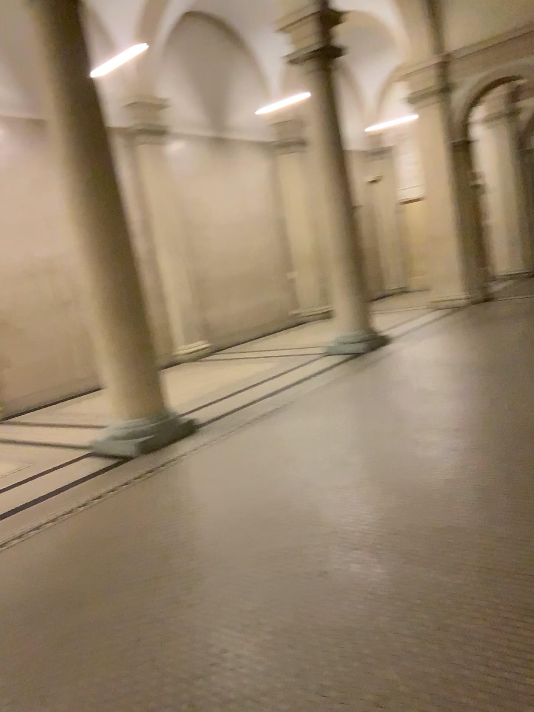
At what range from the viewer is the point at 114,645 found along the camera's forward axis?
2430 mm

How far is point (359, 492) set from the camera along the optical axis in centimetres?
353

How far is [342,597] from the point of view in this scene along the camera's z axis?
97.1 inches

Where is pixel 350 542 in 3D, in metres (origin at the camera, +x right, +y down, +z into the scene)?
(0.42, 0.96, 2.93)

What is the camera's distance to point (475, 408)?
466cm

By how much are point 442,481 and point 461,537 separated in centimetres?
69

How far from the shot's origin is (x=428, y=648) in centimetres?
208

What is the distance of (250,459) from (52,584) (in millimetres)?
1840

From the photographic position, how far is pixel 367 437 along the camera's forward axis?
14.9 ft

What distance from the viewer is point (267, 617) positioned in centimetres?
243

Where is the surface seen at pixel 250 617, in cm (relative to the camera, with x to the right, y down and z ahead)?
(-6, 111, 245)

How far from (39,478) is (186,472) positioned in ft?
4.36

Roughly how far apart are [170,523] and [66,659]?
48.8 inches

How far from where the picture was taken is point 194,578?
2.85 metres

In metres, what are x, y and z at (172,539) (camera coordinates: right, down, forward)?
(-0.53, 1.08, 3.34)

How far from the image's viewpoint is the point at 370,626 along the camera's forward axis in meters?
2.25
